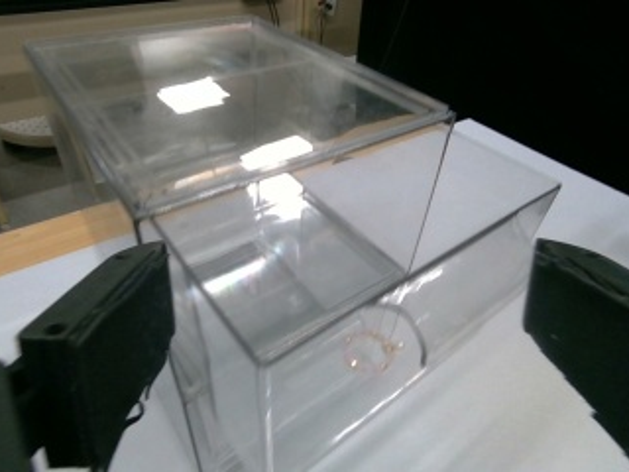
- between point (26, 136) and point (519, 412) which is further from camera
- point (26, 136)
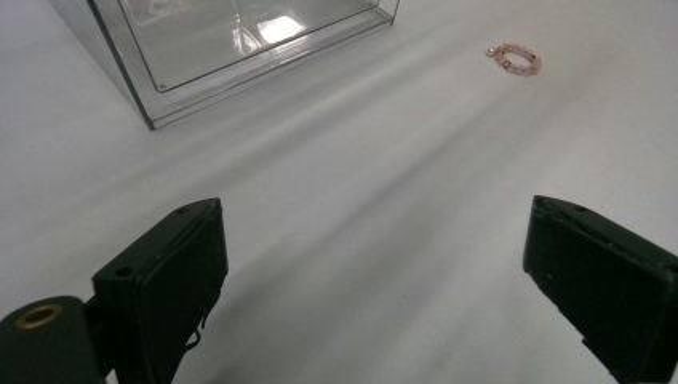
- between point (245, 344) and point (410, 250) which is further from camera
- point (410, 250)
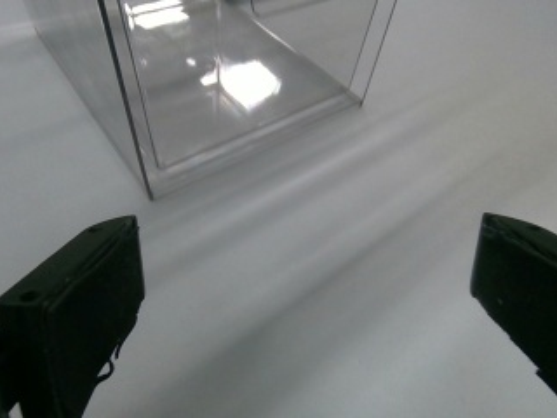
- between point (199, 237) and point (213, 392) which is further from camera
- point (199, 237)
